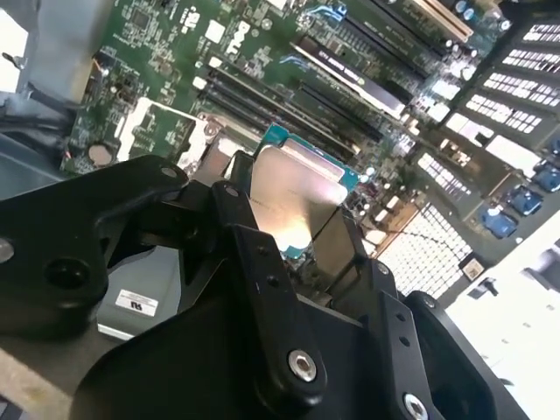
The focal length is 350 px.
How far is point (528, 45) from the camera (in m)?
0.27
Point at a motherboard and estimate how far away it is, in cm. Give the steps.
Position in the image: (187, 72)
Edge pixels: (87, 86), (460, 86)
Apparent size = 460 - 87 = 373 px
Physical size ≈ 32.4 cm
Depth = focal length × physical size / apparent size = 350 × 32.4 / 373 = 30.4 cm
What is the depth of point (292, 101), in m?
0.30
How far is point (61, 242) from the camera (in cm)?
6.6
